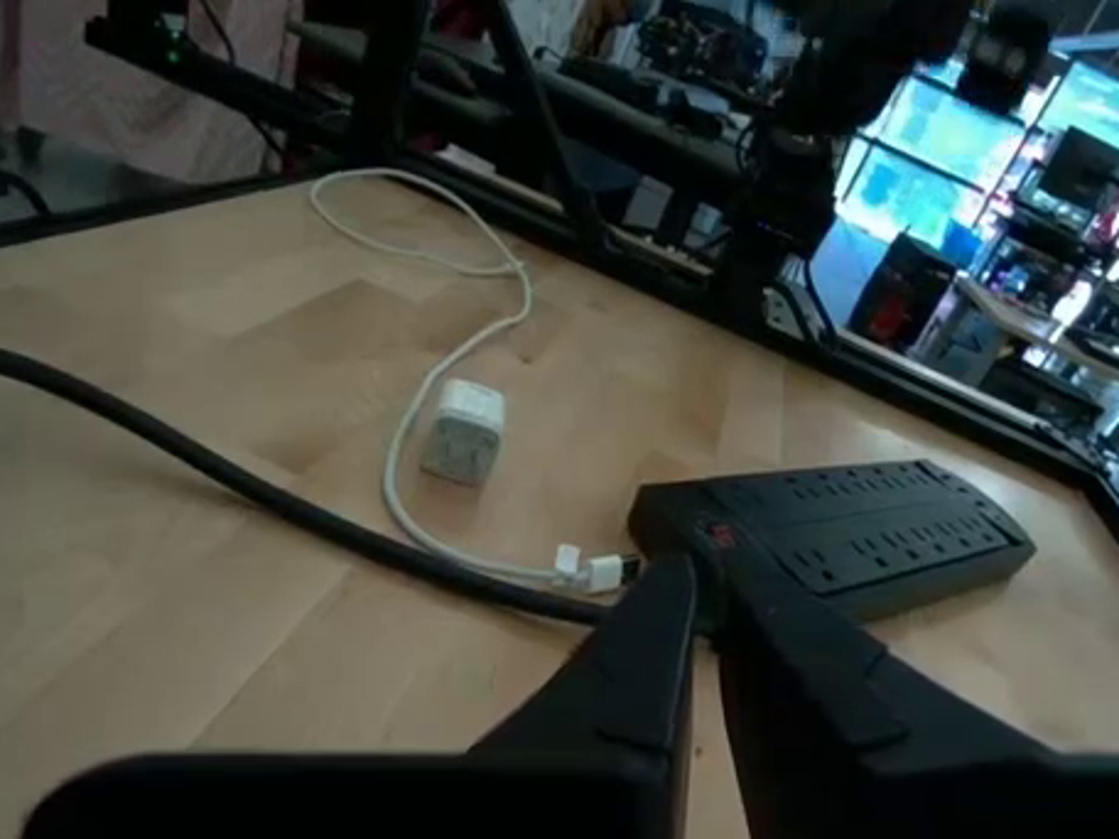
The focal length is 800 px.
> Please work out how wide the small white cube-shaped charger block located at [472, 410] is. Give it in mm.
The breadth of the small white cube-shaped charger block located at [472, 410] is about 29 millimetres.
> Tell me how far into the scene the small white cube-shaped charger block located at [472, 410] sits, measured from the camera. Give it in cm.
The small white cube-shaped charger block located at [472, 410] is at a depth of 35.8 centimetres.
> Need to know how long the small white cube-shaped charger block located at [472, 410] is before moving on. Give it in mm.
In real life, the small white cube-shaped charger block located at [472, 410] is about 46 millimetres long.
